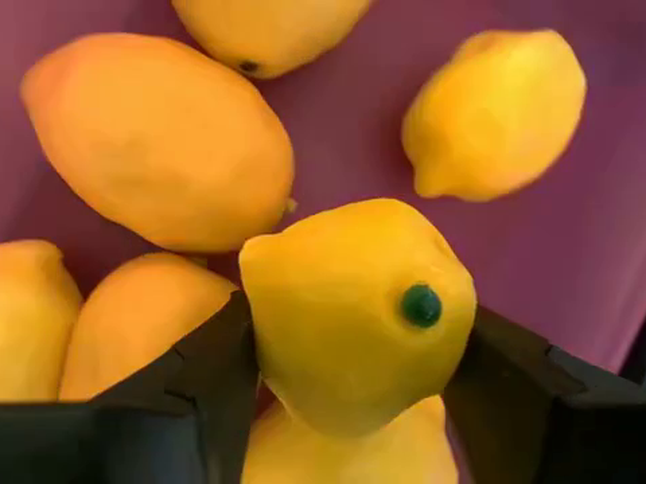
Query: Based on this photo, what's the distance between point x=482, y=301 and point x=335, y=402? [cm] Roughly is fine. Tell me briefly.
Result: Best guess: 10 cm.
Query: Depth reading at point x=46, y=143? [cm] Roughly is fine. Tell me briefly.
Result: About 11 cm from the camera.
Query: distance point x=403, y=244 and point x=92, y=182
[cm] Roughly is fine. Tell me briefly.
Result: 8 cm
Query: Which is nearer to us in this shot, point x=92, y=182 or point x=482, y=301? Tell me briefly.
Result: The nearer one is point x=92, y=182.
